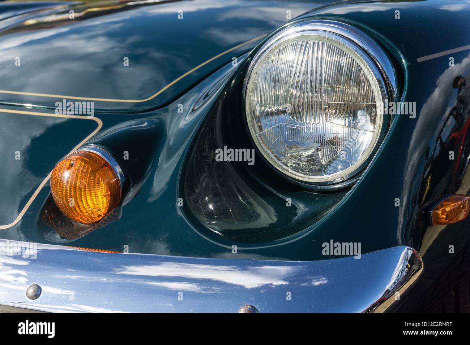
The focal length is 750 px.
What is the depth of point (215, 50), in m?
1.031
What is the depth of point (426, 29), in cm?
82.4
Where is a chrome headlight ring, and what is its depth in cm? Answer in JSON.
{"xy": [362, 59], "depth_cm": 80.0}
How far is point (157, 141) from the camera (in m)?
0.923
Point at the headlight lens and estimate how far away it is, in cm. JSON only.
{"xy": [314, 105], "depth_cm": 83.5}
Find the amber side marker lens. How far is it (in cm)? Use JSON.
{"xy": [86, 185], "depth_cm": 85.9}
